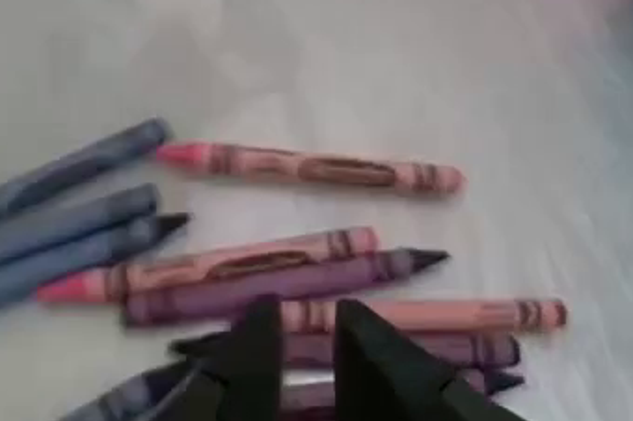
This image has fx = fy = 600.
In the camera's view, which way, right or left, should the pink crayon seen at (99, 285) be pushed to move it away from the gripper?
Left
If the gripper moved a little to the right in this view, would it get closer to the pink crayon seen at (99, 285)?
No
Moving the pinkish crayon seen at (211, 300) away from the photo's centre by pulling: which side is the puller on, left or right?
Left
